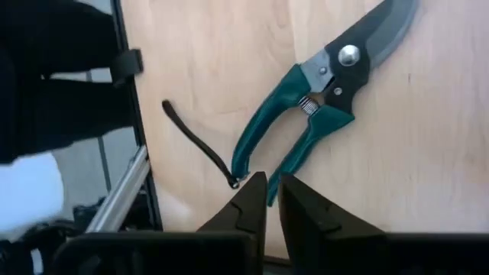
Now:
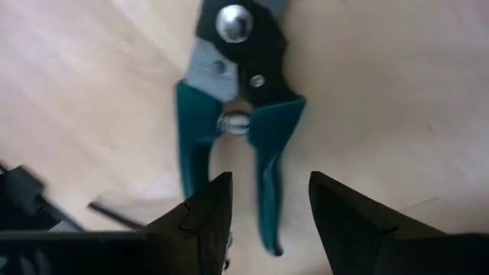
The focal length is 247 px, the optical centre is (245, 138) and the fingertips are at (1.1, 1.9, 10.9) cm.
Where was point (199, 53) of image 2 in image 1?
[319, 57]
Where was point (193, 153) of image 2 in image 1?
[270, 111]
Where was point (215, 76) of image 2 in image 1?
[317, 74]
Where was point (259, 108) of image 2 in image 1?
[327, 105]
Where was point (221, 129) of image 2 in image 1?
[300, 104]
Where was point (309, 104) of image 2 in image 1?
[355, 121]
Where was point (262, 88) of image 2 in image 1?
[337, 96]
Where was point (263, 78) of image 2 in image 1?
[341, 91]
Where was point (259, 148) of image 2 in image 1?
[310, 127]
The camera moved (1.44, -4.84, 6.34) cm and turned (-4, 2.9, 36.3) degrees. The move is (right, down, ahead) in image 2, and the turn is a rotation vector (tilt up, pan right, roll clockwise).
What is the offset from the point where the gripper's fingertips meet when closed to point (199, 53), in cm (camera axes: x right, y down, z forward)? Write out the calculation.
In image 1: (319, 57)
Lens distortion: small
With the camera's turn undone = (319, 57) rotated by (4, -2.9, -36.3) degrees = (240, 14)
Shift in x = 240 - 199 = 41 px
Pixels from centre = 240 - 245 = -5 px
Depth = (focal length · move right - pixels from centre · move ahead) / shift = (247 · 1.44 - (-5) · 6.34) / 41 = (355.68 - (-31.7)) / 41 = 387.38 / 41 = 9.4 cm
Right of the camera = (x - centre x) · depth / focal length = (199 - 245) · 9.4 / 247 = -1.8 cm
Down from the camera = (y - centre y) · depth / focal length = (53 - 138) · 9.4 / 247 = -3.2 cm
Offset = (right, down, depth) - fingertips = (-1.8, -3.2, 9.4) - (1.1, 1.9, 10.9) = (-2.9, -5.1, -1.5) cm
Between the fingers? no
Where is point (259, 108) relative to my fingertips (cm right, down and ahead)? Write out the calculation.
In image 1: (327, 105)
Lens distortion: small
With the camera's turn undone = (327, 105) rotated by (4, -2.9, -36.3) degrees = (275, 50)
Shift in y = 50 - 108 = -58 px
Pixels from centre = 50 - 138 = -88 px
Depth = (focal length · move down - pixels from centre · move ahead) / shift = (247 · (-4.84) - (-88) · 6.34) / (-58) = (-1195.48 - (-557.92)) / (-58) = -637.56 / (-58) = 11.0 cm
Right of the camera = (x - centre x) · depth / focal length = (259 - 245) · 11.0 / 247 = 0.6 cm
Down from the camera = (y - centre y) · depth / focal length = (108 - 138) · 11.0 / 247 = -1.3 cm
Offset = (right, down, depth) - fingertips = (0.6, -1.3, 11.0) - (1.1, 1.9, 10.9) = (-0.5, -3.2, 0.1) cm
Between the fingers? no
